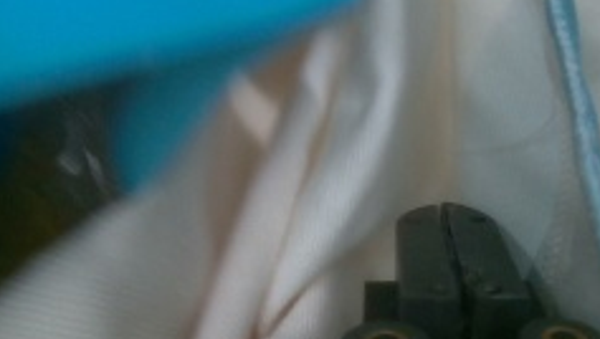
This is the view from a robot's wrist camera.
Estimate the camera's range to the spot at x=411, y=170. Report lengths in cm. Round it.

approx. 13 centimeters

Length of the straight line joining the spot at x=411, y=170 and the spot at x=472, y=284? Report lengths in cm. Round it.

approx. 5 centimeters

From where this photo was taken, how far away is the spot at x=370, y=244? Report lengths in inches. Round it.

approx. 5 inches

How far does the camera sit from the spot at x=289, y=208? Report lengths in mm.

approx. 133 millimeters

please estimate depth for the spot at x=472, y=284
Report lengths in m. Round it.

approx. 0.08 meters

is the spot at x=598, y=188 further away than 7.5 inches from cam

no

